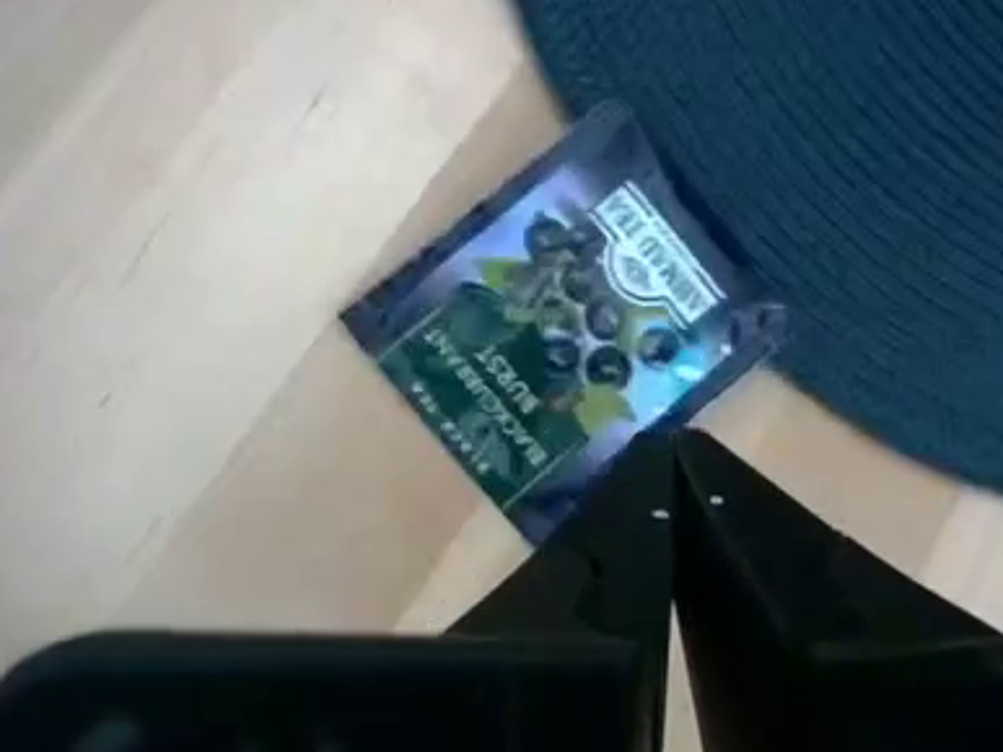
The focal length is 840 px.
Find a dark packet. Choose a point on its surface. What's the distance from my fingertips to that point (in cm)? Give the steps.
Where the fingertips would meet: pixel (671, 474), depth ≈ 11.0 cm
Dark packet: pixel (576, 317), depth ≈ 17.7 cm
Forward = object depth − fingertip depth = 17.7 − 11.0 = 6.7 cm
Right of the fingertips ≈ -1.4 cm
Down from the fingertips ≈ -2.1 cm
Straight-line distance = √(forward² + right² + down²) = √(6.7² + (-1.4)² + (-2.1)²) = 7.2 cm
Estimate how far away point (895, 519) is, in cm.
18.8
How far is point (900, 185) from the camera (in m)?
0.20
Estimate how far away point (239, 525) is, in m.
0.17
